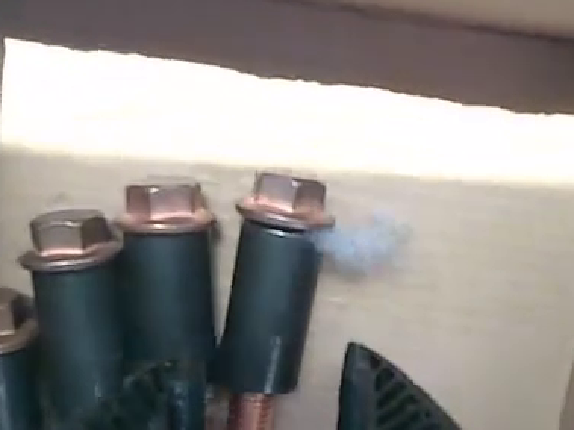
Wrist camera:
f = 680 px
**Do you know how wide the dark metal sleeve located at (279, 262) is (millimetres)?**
17 millimetres or so.

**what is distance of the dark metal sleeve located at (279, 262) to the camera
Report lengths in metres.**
That's 0.136 metres.

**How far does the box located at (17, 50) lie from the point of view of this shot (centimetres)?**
Close to 14.4 centimetres.

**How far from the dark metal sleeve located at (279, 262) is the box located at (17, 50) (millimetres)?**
About 71 millimetres.

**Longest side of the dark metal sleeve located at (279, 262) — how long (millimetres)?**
35 millimetres, roughly.

